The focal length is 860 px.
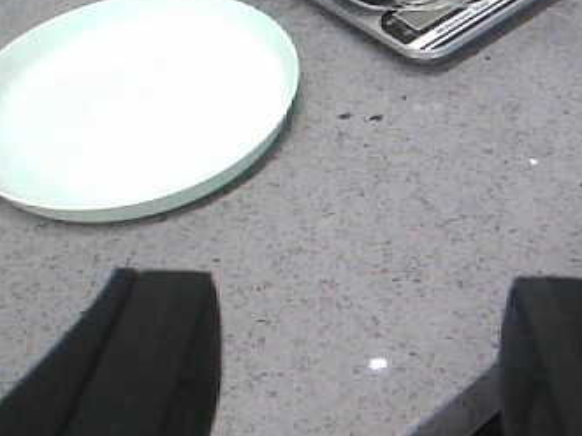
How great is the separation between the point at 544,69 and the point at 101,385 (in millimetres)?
426

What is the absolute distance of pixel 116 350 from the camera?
0.321 ft

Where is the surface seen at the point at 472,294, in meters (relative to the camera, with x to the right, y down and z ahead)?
(0.079, 0.033, 0.377)

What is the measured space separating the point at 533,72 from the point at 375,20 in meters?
0.095

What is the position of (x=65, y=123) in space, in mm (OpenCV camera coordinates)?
(-123, -52, 485)

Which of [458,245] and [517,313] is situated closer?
[517,313]

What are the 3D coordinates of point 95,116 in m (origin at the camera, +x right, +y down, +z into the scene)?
(-0.108, -0.056, 0.486)

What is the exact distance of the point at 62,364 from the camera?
0.094 meters

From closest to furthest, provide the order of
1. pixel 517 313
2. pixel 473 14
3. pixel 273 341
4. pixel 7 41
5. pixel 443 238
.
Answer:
pixel 517 313 → pixel 273 341 → pixel 443 238 → pixel 473 14 → pixel 7 41

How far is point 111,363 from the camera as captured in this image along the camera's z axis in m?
0.096

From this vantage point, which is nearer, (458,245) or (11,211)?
(458,245)

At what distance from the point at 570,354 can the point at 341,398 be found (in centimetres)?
26.3

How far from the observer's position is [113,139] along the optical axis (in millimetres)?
471

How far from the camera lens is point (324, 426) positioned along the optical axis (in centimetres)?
34.6

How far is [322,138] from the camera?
1.497 ft

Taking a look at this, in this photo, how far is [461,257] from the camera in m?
0.391

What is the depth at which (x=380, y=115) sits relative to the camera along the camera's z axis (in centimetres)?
46.4

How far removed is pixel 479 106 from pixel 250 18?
0.148 m

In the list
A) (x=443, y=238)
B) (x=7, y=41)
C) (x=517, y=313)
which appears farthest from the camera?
(x=7, y=41)

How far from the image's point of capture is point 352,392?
0.354 metres

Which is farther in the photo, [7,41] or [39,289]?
[7,41]

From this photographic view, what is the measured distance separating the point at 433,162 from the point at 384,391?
0.431 feet

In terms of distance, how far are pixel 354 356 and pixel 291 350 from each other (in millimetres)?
27
